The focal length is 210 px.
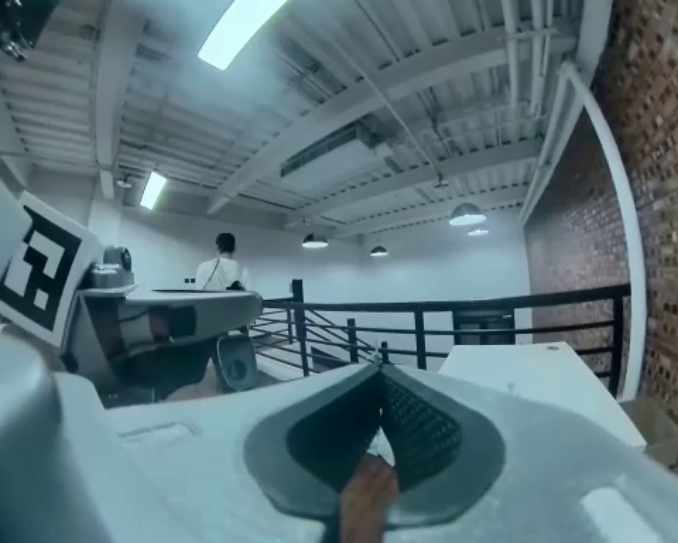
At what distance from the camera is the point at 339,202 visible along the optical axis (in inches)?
164.00

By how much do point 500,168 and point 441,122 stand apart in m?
2.24

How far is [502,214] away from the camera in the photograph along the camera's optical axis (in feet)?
16.46

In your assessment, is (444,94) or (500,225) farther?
(500,225)

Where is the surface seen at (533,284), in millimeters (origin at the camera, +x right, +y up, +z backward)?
(5103, -454, -4282)

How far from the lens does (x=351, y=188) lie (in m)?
3.96

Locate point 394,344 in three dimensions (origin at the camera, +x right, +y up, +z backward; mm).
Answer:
(1748, -2390, -6633)

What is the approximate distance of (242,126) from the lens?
2.13m

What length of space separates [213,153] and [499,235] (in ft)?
22.80

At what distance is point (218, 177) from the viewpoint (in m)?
3.26

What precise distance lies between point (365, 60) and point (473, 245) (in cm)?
585.2

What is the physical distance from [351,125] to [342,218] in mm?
3850

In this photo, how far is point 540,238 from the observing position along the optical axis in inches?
122.54

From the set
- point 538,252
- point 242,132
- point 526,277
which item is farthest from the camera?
point 526,277

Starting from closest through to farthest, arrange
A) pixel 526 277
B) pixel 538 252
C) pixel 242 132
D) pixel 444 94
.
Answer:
pixel 444 94 < pixel 242 132 < pixel 538 252 < pixel 526 277

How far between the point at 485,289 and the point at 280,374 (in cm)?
583.1

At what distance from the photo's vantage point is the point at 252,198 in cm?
428.7

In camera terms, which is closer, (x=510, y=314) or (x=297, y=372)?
(x=297, y=372)

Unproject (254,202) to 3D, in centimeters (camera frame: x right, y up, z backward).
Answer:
(-185.3, 144.8, -448.6)

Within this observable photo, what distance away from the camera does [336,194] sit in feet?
13.78

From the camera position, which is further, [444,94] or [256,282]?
[256,282]

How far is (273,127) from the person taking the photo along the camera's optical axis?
2208 millimetres

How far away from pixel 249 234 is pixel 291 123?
10.157ft
